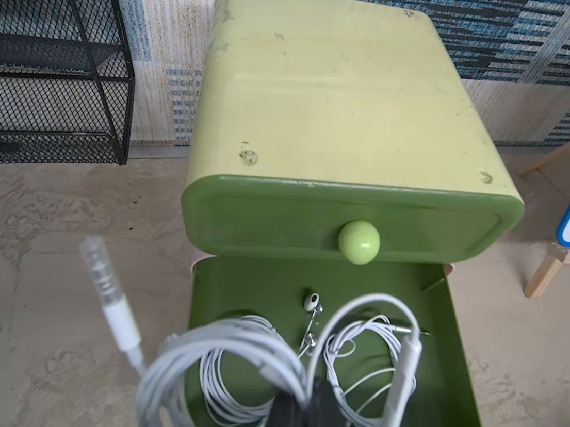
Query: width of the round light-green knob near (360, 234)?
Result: 23mm
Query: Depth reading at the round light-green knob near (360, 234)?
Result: 189mm
